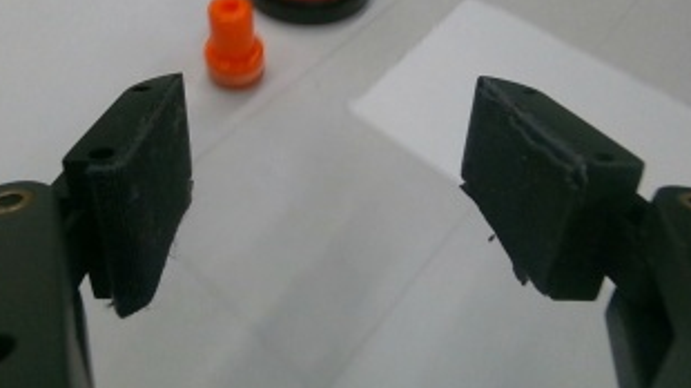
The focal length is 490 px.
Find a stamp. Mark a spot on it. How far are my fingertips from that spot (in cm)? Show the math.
Where the fingertips would meet: at (317, 135), depth ≈ 10.8 cm
Stamp: at (232, 43), depth ≈ 19.6 cm
Forward = object depth - fingertip depth = 19.6 - 10.8 = 8.8 cm
Right of the fingertips ≈ -3.0 cm
Down from the fingertips ≈ -4.1 cm
Distance = √(forward² + right² + down²) = √(8.8² + (-3.0)² + (-4.1)²) = 10.2 cm
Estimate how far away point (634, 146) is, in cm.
20.2
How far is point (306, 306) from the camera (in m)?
0.161
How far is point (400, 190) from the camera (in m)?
0.187
